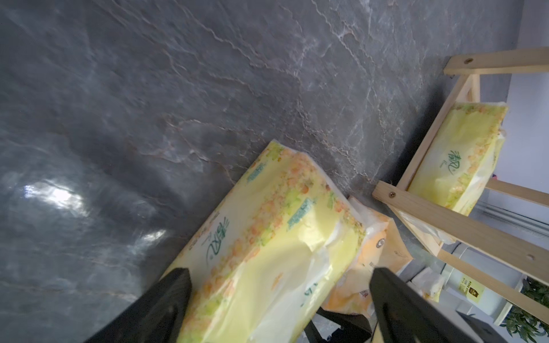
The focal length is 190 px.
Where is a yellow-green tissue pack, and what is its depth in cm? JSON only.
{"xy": [452, 176], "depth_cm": 18.3}
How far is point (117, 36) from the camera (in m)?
0.080
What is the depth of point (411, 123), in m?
0.222
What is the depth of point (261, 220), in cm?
9.5
